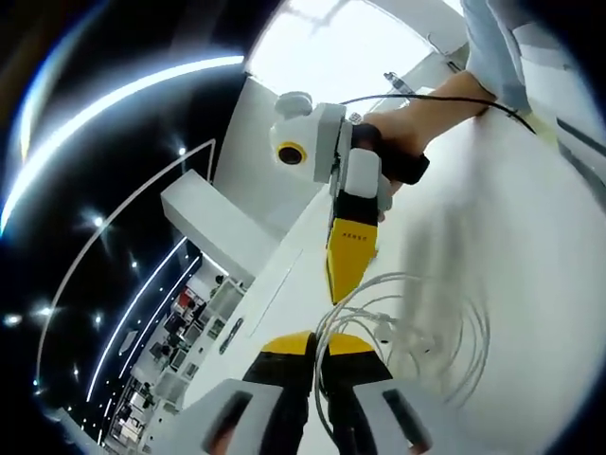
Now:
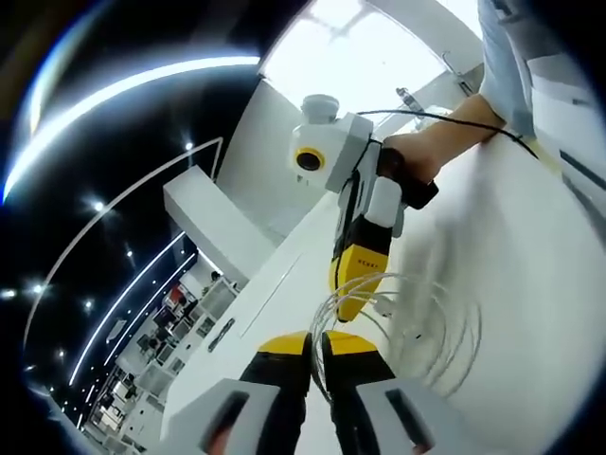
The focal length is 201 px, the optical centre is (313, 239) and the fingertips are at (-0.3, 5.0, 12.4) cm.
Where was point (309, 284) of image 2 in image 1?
[312, 278]
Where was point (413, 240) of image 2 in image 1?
[415, 232]
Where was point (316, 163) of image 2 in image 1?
[298, 156]
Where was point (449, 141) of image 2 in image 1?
[434, 116]
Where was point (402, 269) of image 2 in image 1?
[407, 267]
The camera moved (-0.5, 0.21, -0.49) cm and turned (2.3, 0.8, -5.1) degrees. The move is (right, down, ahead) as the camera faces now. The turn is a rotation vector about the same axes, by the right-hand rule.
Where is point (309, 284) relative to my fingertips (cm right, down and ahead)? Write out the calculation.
Same point in image 1: (312, 278)
Lens distortion: small
With the camera's turn undone = (312, 278) rotated by (-2.3, -0.8, 5.1) degrees = (305, 286)
Disparity in x = 305 - 309 = -4 px, too small to triangulate
Estimated depth ~ 37.9 cm
Right of the camera ~ -0.7 cm
Down from the camera ~ 8.7 cm
From the fingertips = (right, down, depth) - fingertips = (-0.7, 8.7, 37.9) - (-0.3, 5.0, 12.4) = (-0.4, 3.7, 25.5) cm
If I closed now, would that point be between the fingertips? no
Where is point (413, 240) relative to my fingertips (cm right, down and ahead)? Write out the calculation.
Same point in image 1: (415, 232)
Lens distortion: small
With the camera's turn undone = (415, 232) rotated by (-2.3, -0.8, 5.1) degrees = (411, 249)
Disparity in y = 249 - 240 = 9 px, too small to triangulate
Estimated depth ~ 22.0 cm
Right of the camera ~ 12.0 cm
Down from the camera ~ 0.1 cm
From the fingertips = (right, down, depth) - fingertips = (12.0, 0.1, 22.0) - (-0.3, 5.0, 12.4) = (12.3, -4.9, 9.6) cm
If I closed now, would that point be between the fingertips? no
